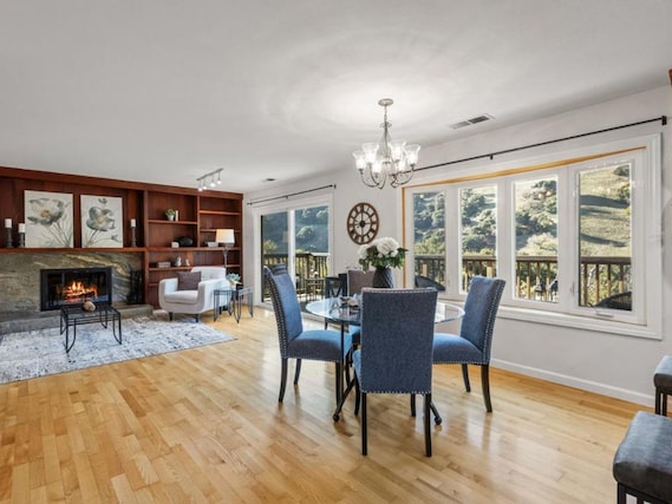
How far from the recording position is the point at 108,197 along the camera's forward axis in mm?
6136

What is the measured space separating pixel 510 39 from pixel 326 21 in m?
1.01

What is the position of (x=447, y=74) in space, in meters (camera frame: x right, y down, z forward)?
(0.72, -1.15, 2.43)

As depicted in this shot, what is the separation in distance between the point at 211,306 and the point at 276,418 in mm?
3616

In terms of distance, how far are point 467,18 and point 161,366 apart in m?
3.77

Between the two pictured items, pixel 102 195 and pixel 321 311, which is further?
pixel 102 195

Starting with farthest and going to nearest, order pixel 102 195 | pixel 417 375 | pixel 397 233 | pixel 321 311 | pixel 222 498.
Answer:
pixel 102 195, pixel 397 233, pixel 321 311, pixel 417 375, pixel 222 498

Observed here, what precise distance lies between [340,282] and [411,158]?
2.05 m

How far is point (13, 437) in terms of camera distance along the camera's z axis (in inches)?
89.2

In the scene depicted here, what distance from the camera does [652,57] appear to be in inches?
89.6

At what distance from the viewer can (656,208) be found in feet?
8.97

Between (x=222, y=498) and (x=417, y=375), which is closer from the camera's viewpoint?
(x=222, y=498)

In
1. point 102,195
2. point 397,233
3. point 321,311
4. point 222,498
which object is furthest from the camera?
point 102,195

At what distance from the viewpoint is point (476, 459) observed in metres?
2.07

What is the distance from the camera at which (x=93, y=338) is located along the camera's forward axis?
15.2ft

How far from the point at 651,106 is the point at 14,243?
7.57 metres

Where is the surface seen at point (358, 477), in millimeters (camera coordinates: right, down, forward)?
(113, 1160, 1910)

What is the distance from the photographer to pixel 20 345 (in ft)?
14.1

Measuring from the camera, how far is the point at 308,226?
6286mm

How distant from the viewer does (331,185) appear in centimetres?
547

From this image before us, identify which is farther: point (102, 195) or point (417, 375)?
point (102, 195)

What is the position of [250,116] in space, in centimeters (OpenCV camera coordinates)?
(-73, -117, 316)

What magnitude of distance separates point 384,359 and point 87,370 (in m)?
3.05
